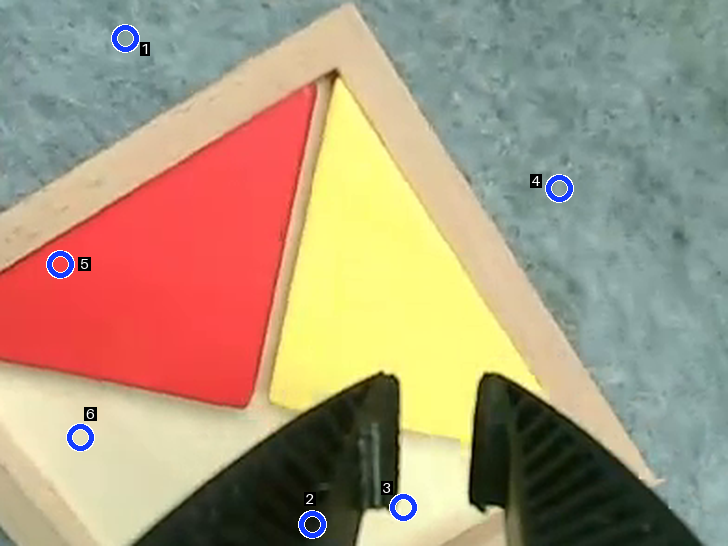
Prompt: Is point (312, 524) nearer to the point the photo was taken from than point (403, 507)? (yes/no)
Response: Yes.

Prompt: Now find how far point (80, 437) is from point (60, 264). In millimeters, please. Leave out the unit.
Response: 40

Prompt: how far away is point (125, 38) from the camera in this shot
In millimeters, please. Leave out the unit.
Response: 171

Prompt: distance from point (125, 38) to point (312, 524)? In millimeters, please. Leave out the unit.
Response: 114

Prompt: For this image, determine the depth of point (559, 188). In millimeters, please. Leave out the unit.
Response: 172

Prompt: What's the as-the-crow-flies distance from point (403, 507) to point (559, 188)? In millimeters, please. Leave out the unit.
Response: 79

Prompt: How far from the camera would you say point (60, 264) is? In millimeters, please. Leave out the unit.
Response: 172

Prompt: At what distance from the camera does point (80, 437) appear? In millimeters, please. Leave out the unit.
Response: 187

